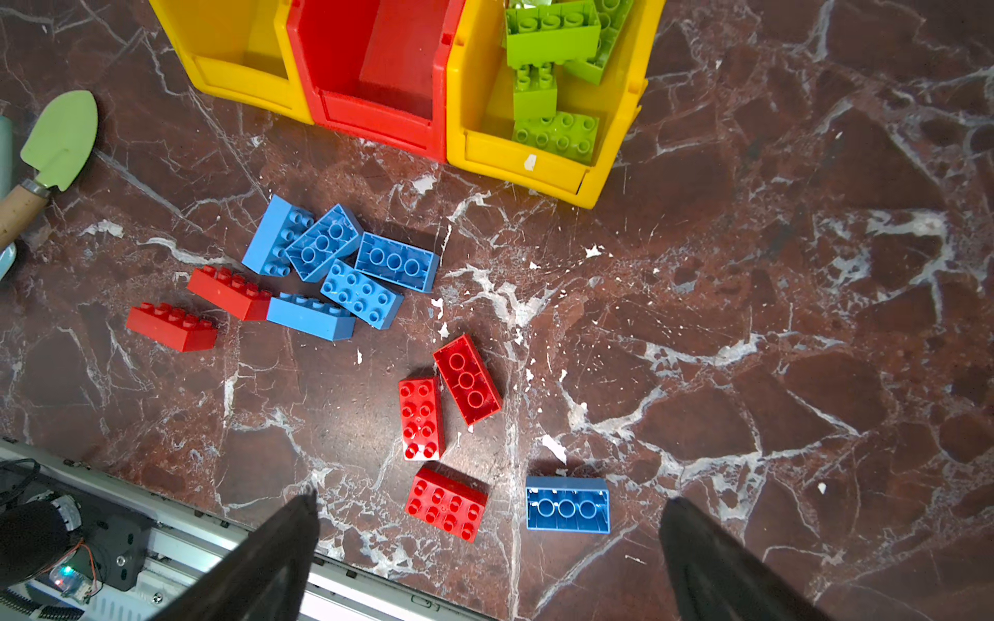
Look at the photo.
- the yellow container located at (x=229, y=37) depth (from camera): 31.7 cm
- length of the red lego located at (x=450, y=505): 6.2 cm
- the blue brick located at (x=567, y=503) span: 6.5 cm
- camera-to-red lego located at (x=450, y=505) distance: 29.0 cm
